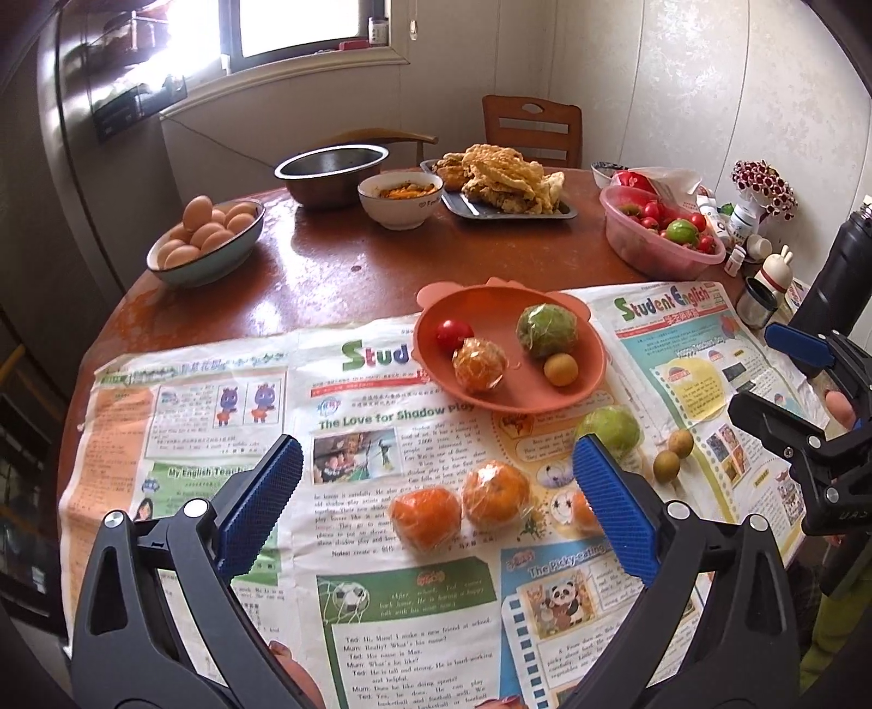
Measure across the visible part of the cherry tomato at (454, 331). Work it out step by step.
True size ~ 2.8 cm
Opposite edges: (439, 345), (465, 323)
Apparent size = sqrt((465 - 439)**2 + (345 - 323)**2) = 34 px
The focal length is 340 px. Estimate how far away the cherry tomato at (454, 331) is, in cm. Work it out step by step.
Depth = focal length * true size / apparent size = 340 * 2.8 / 34 = 28.0 cm
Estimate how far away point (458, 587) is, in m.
0.161
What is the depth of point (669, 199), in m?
0.427
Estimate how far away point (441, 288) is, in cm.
30.2
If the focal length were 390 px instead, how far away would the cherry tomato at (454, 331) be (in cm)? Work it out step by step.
Depth = focal length * true size / apparent size = 390 * 2.8 / 34 = 32.1 cm
